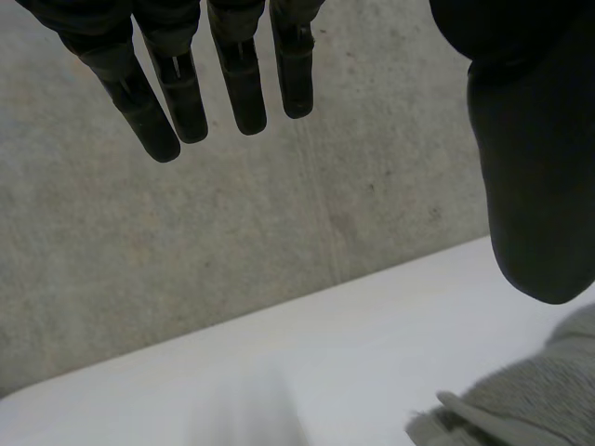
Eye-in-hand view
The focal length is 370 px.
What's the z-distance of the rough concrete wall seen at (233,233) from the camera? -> 59.9 cm.
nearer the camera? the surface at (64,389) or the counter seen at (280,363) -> The counter seen at (280,363).
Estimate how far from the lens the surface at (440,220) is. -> 68.2 cm.
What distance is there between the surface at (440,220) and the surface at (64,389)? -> 66.3 cm.
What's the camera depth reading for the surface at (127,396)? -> 44.6 cm.
